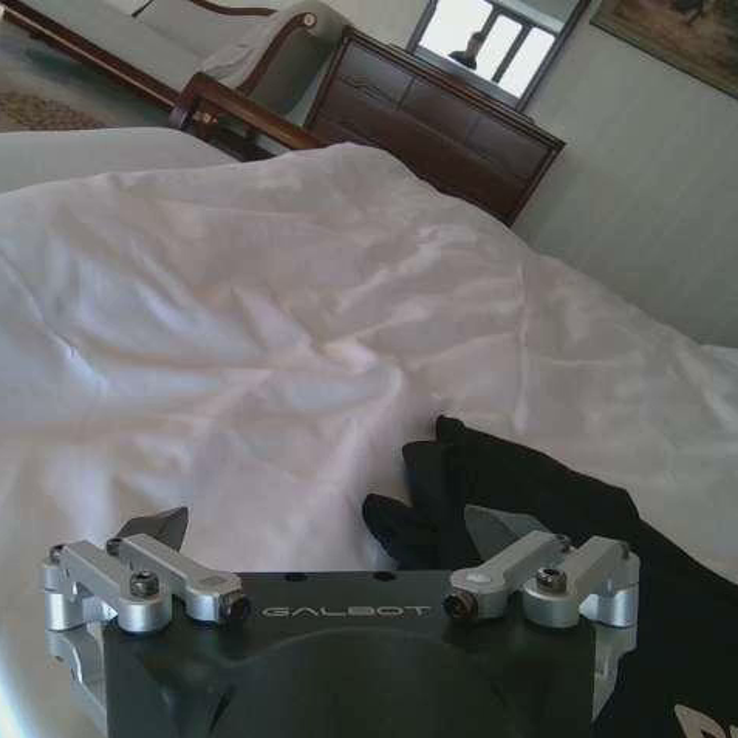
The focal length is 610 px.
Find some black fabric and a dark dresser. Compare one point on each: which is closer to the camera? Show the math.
Black fabric: at (710, 656), depth ≈ 40.5 cm
Dark dresser: at (387, 99), depth ≈ 285.7 cm
Depths: 40.5 < 285.7
Closer to the camera: black fabric
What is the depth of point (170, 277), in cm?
46.8
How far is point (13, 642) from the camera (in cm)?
21.9
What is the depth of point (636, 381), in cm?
88.4
